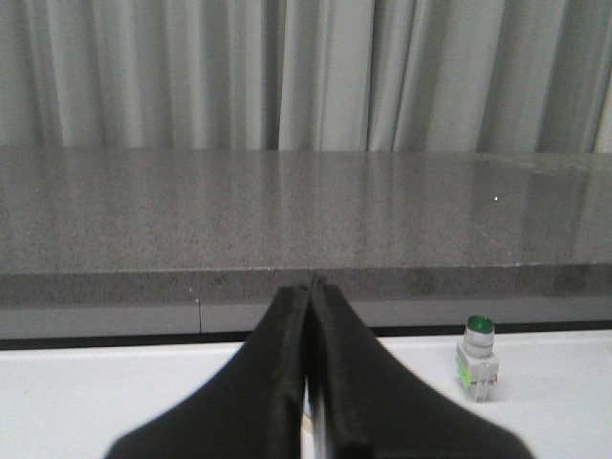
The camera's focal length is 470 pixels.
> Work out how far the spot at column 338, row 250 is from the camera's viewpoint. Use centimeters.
It's 58.6 cm away.
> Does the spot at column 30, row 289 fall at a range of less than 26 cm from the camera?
No.
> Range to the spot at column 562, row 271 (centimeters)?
Roughly 56.0 cm from the viewpoint.
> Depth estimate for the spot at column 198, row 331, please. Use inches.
Approximately 22.2 in.
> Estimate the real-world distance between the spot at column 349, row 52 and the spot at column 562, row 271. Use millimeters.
My estimate is 663 mm.
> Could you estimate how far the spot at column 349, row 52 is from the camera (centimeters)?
Maybe 103.1 cm.
